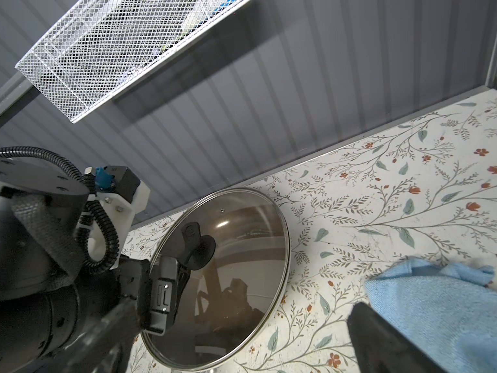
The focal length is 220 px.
(1) what's the in-plane offset to the light blue cloth seen at column 491, row 339 from the tool tip's line
I need it in inches.
Solution: 8.9 right, then 4.6 down
(2) How far forward until the jaws are level with the light blue cloth seen at column 491, row 339 in inches? Just the number.
Solution: 2.5
